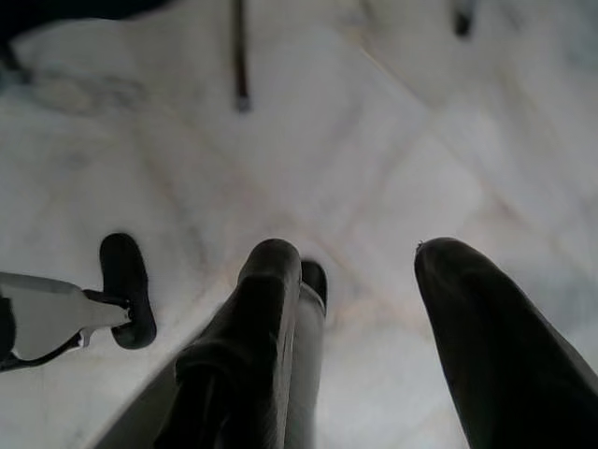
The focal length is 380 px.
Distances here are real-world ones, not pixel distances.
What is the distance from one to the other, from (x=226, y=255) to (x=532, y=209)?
0.490m

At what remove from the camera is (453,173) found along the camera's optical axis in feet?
1.941

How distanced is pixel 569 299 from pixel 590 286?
0.128ft

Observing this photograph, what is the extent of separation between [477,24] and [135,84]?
56.7 centimetres

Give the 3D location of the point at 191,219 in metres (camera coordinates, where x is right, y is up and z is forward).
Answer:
(-0.175, 0.002, 0.605)

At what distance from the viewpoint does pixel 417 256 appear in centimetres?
10.3

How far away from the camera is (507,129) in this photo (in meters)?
0.591

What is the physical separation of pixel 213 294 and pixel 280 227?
0.152 m

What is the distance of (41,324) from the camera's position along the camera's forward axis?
37.9 centimetres

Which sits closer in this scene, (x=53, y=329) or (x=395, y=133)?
(x=53, y=329)

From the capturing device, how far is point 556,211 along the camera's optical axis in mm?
587

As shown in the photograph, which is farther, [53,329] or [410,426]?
[410,426]

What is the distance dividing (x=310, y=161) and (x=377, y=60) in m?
0.194

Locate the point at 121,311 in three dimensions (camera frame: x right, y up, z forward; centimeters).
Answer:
(-26.7, -13.5, 55.8)

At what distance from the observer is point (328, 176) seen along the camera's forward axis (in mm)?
599

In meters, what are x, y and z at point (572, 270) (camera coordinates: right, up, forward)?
(0.429, -0.079, 0.585)

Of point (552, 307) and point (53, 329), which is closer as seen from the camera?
point (53, 329)

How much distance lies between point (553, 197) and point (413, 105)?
265mm

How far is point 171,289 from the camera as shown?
60.5 centimetres

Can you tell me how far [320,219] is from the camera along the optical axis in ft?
1.964

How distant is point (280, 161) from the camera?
1.972 ft
